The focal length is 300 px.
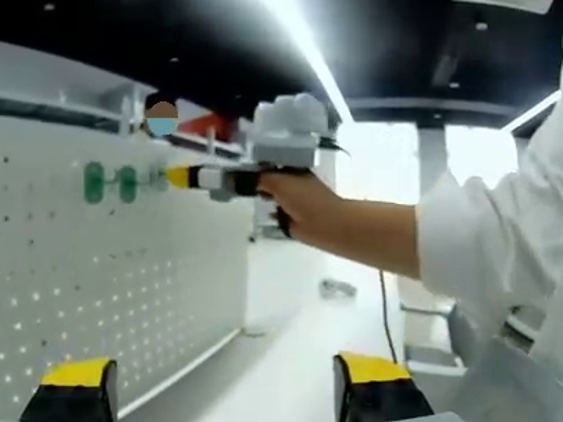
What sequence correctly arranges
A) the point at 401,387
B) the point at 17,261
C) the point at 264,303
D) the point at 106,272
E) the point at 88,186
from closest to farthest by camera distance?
the point at 401,387, the point at 17,261, the point at 88,186, the point at 106,272, the point at 264,303

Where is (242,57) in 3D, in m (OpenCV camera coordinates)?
(-0.415, -1.957, 3.387)

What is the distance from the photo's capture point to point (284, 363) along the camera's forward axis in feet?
1.645

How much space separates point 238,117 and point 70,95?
301.1 cm

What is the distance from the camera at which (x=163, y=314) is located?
1.248 feet

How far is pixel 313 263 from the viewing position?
4.617 ft

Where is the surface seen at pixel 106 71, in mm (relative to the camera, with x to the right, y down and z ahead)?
(-1975, -1705, 2761)

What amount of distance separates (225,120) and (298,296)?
4310 mm

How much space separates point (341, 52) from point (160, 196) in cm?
365.4

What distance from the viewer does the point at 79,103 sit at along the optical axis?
2.491 meters

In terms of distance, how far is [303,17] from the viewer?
2.601m

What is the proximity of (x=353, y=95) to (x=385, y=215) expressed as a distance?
4.924m

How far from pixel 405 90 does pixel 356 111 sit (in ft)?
3.650

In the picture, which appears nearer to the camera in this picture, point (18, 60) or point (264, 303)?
point (264, 303)

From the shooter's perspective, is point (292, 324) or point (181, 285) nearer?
point (181, 285)

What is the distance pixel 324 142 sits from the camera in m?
0.299

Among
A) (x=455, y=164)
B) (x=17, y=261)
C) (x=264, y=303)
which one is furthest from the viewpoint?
(x=455, y=164)

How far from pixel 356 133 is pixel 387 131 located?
590 millimetres

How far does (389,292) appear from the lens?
0.965 meters

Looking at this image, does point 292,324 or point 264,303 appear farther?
point 264,303

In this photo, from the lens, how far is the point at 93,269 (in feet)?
0.874

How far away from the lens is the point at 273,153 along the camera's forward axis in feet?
0.932

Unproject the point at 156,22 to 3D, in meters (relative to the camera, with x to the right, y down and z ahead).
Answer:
(-1.166, -1.962, 2.382)
